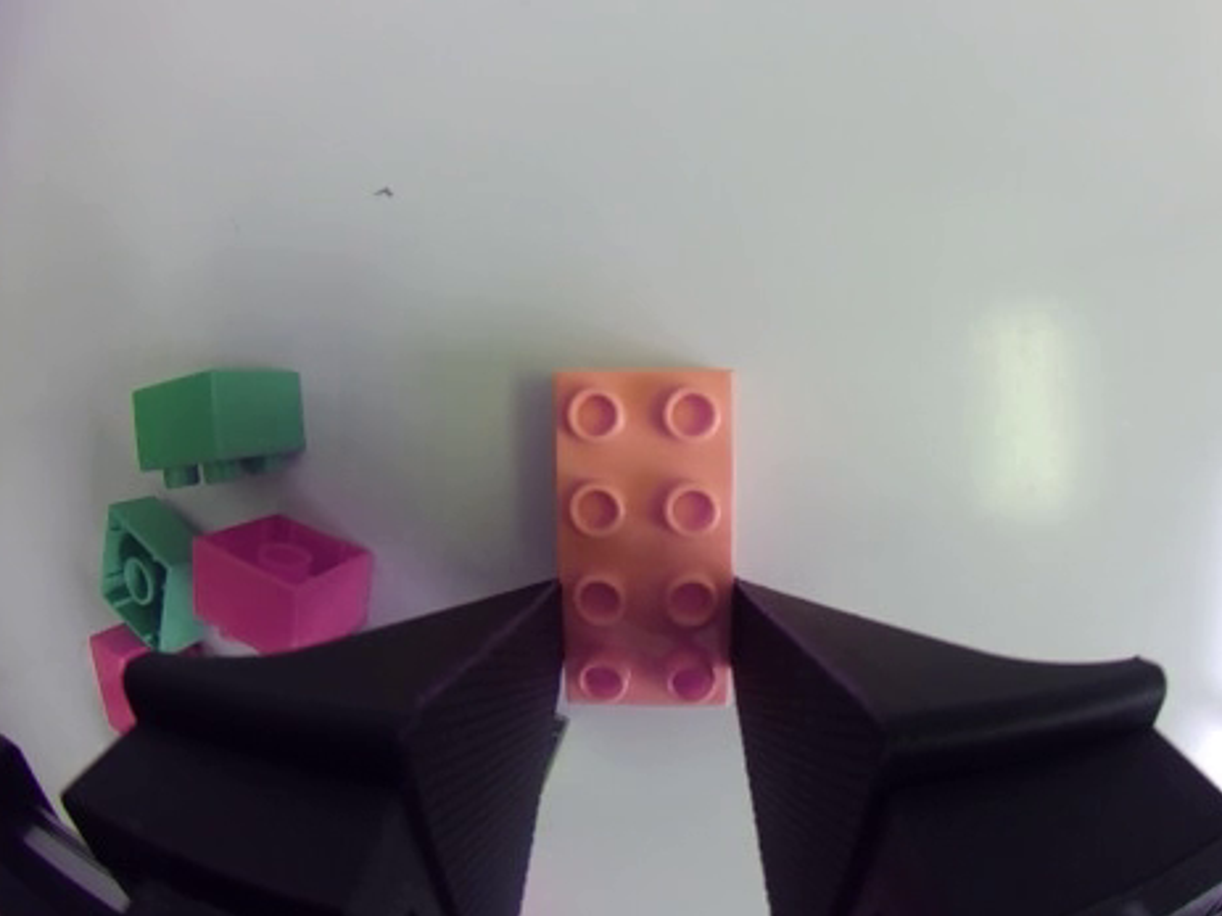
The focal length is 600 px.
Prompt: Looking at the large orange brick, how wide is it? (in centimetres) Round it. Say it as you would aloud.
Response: three centimetres

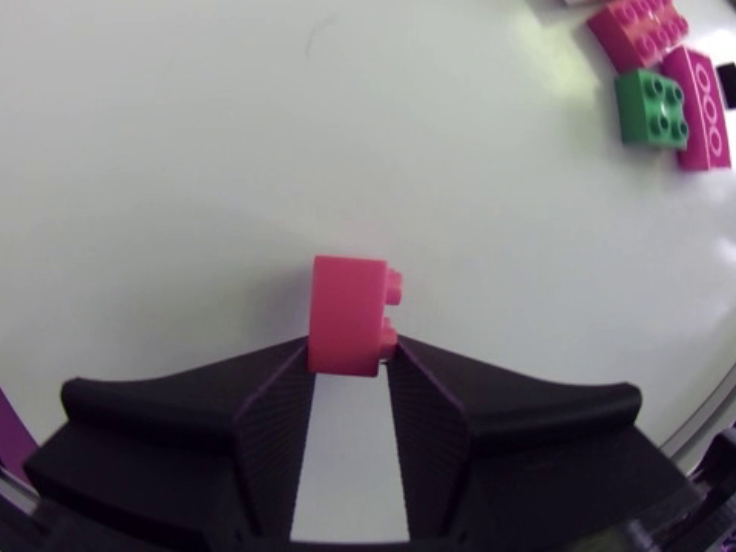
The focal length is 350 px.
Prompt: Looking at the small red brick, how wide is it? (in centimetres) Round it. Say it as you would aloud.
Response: two centimetres

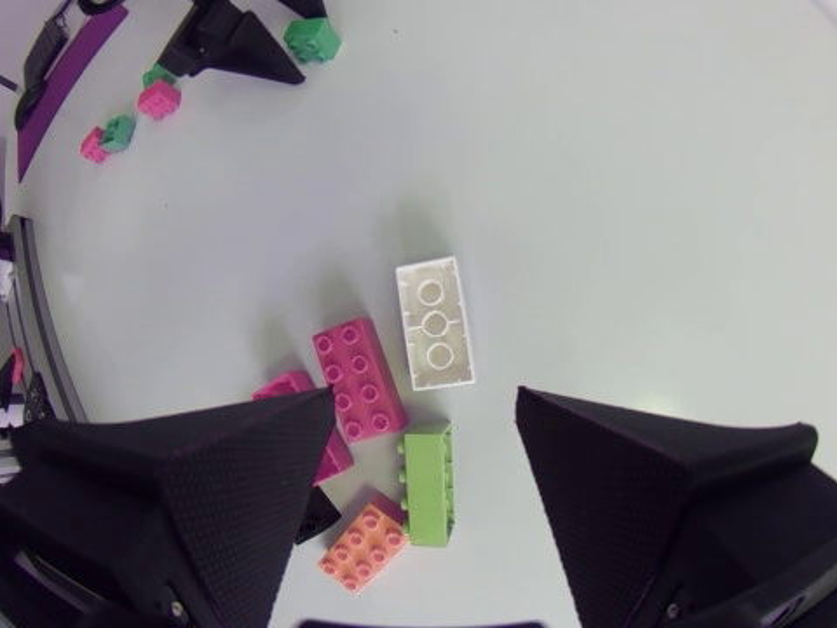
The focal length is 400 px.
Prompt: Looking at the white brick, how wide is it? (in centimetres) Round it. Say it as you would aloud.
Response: three centimetres

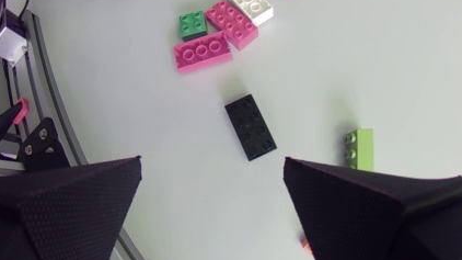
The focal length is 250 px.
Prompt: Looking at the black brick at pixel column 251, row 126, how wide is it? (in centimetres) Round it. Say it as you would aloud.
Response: three centimetres

